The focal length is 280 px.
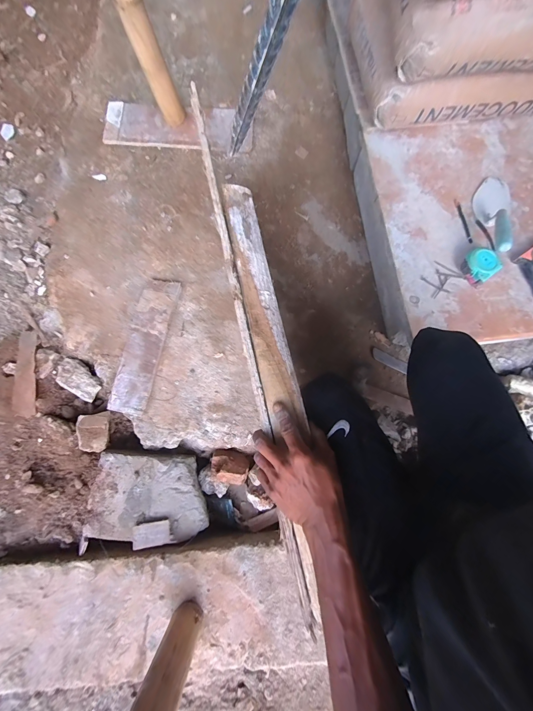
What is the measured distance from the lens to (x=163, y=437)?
743 millimetres

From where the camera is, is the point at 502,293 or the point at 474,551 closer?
the point at 474,551

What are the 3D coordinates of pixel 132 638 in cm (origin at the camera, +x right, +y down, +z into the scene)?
(-29.5, 62.1, 61.1)

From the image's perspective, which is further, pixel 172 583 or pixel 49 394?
pixel 49 394

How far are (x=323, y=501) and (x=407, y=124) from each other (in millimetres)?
945

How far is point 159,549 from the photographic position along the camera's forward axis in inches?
26.18

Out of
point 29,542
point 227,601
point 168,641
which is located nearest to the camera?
point 168,641

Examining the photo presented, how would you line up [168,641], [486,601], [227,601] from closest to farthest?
[486,601] → [168,641] → [227,601]

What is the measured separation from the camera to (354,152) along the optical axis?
902mm

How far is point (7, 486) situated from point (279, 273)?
3.061ft

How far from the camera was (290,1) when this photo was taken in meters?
0.208

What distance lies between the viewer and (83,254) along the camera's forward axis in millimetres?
863

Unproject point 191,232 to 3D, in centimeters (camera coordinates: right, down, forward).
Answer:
(-23.6, -38.3, 87.7)

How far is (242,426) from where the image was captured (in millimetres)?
752

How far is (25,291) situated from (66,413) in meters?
0.421

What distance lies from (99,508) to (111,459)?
118 mm

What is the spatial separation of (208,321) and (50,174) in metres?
0.796

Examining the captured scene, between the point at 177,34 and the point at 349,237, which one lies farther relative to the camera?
the point at 177,34

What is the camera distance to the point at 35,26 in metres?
1.138

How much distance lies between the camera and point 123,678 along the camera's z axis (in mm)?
605

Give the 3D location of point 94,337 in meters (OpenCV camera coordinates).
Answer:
(-0.499, -0.053, 0.808)

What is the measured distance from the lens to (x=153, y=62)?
0.746 metres

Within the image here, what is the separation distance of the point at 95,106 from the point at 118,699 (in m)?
1.651
